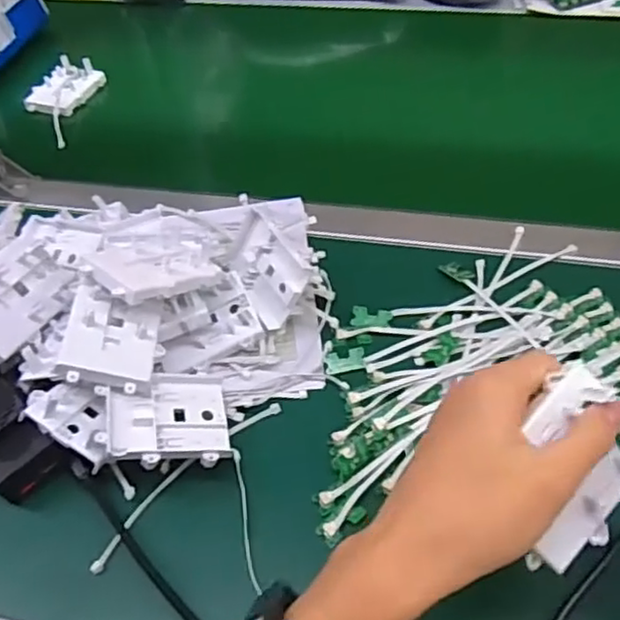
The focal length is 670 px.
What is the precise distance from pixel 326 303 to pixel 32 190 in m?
0.336

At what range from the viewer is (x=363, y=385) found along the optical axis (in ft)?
1.613

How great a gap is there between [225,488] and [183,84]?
78.8 centimetres

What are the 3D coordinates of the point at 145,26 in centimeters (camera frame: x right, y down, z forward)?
(-24.3, -41.9, 97.3)

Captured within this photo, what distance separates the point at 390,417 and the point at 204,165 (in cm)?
80.7

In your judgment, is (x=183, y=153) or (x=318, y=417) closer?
(x=318, y=417)

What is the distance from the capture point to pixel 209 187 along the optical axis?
1.184 m

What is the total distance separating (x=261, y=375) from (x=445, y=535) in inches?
9.71

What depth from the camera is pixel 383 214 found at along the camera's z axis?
0.622 metres

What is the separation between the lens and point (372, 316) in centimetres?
53.3

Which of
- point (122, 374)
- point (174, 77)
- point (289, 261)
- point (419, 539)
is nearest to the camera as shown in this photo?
point (419, 539)

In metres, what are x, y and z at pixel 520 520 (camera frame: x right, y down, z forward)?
(0.087, 0.086, 0.279)

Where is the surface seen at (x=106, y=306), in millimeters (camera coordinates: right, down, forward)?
(-141, -3, 468)

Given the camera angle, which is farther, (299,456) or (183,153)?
(183,153)

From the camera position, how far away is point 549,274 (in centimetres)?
54.4

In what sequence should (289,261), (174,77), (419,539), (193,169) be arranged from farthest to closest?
(193,169) → (174,77) → (289,261) → (419,539)

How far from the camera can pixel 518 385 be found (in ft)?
1.055

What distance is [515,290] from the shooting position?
53.5 cm

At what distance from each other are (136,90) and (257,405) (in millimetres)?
744

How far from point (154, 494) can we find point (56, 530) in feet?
0.227

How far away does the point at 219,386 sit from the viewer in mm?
486

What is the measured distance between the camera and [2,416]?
1.481ft

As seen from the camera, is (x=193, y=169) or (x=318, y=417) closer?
(x=318, y=417)
